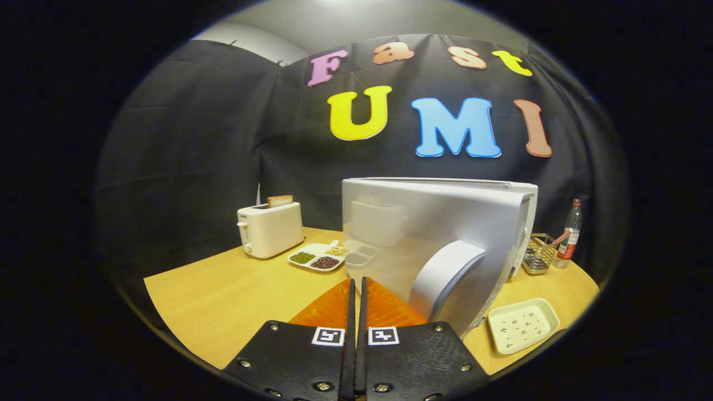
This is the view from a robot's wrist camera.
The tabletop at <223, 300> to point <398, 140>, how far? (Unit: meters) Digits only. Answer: 0.798
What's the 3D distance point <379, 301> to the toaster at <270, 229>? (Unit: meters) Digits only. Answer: 0.460
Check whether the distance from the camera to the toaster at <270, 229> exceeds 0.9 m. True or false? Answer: false
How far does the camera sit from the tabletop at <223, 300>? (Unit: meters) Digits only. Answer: 0.251
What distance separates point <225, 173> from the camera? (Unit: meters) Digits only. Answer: 0.746
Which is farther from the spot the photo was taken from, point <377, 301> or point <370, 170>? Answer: point <370, 170>
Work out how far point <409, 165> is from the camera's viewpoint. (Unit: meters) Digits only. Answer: 0.660
